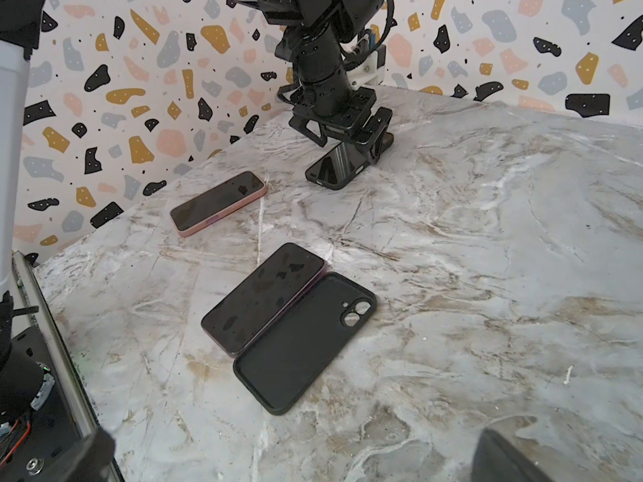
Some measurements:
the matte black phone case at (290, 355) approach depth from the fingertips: 0.215 metres
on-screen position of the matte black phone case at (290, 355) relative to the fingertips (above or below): above
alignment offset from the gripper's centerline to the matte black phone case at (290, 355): 0.002 metres to the right, 0.173 metres down
